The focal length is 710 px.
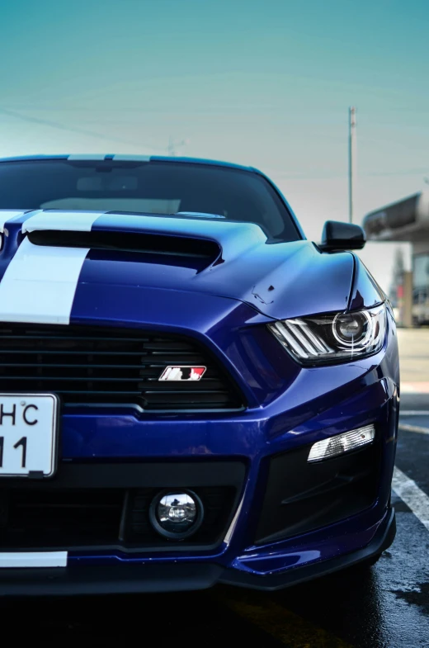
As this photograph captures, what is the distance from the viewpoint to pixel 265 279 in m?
1.81

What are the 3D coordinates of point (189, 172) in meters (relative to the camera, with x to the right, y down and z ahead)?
(-0.12, -0.71, 3.31)

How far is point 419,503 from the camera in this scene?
10.5 ft

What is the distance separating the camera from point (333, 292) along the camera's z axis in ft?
6.08

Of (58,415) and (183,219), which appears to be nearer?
(58,415)

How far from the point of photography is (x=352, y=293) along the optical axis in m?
1.90

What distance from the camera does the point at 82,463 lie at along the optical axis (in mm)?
1534

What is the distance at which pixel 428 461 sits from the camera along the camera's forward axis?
409 cm

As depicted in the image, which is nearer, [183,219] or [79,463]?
[79,463]

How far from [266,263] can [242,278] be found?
16 cm

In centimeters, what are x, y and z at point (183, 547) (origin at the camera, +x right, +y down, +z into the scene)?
(-7, 50, 159)

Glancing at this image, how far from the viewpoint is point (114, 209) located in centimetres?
308

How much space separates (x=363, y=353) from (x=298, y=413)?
290mm

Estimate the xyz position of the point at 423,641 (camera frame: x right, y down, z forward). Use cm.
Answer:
(55, 83, 184)

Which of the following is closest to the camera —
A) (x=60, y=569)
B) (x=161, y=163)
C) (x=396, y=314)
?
(x=60, y=569)

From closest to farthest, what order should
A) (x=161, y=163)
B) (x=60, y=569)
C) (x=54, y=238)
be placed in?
(x=60, y=569)
(x=54, y=238)
(x=161, y=163)

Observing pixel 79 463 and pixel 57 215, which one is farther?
pixel 57 215

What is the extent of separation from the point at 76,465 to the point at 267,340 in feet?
1.72

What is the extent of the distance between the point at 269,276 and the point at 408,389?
20.2ft

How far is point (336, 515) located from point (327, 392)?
1.02ft

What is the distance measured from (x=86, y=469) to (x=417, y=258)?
2499 cm

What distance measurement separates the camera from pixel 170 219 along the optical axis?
2164 millimetres

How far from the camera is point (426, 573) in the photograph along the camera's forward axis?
7.74 ft
